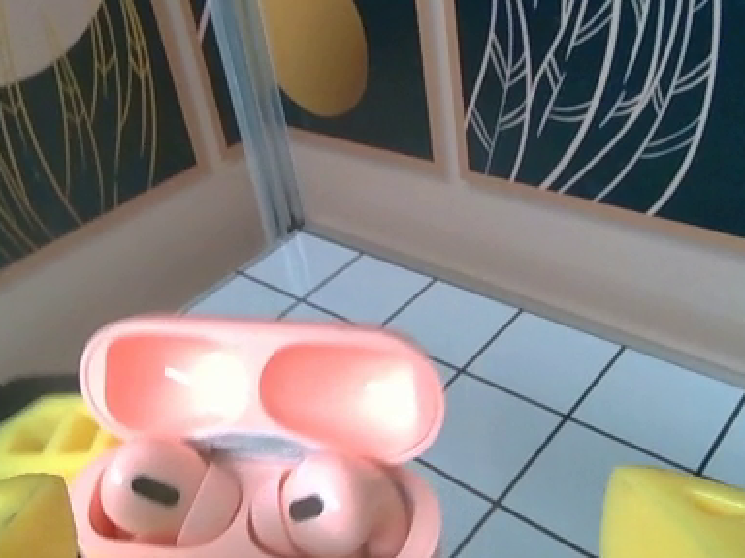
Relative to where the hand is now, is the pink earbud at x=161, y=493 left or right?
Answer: left
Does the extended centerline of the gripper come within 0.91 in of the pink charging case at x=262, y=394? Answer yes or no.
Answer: yes
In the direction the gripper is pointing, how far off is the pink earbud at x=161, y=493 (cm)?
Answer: 1.8 cm
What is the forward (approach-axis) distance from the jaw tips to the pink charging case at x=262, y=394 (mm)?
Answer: 30 mm
